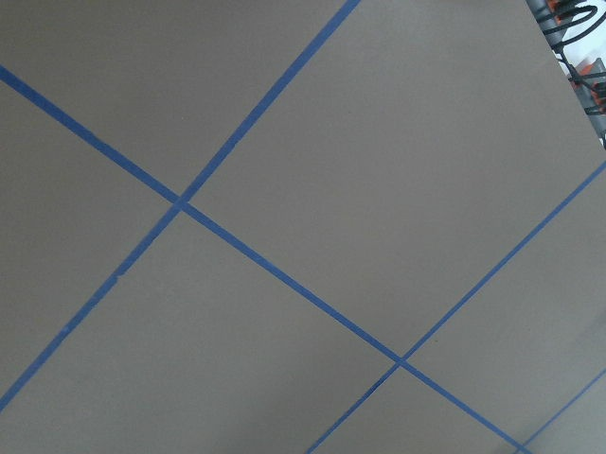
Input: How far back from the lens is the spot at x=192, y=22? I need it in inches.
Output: 15.2 in
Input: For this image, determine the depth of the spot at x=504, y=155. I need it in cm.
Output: 54.2 cm
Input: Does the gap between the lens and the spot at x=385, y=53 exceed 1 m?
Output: nope
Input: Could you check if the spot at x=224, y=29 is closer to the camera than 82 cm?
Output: yep
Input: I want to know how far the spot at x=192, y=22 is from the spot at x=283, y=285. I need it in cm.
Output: 29.4 cm
